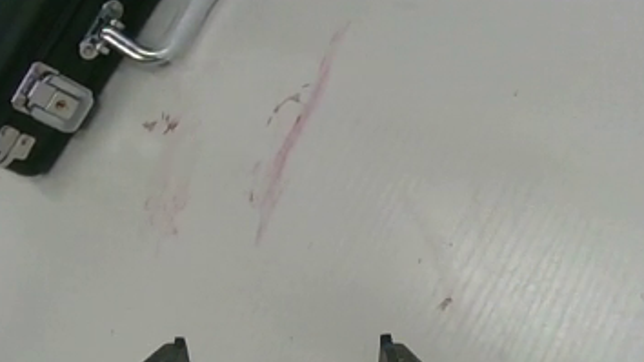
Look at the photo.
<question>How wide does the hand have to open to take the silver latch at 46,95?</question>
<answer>38 millimetres</answer>
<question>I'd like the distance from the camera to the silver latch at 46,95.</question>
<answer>382 millimetres</answer>
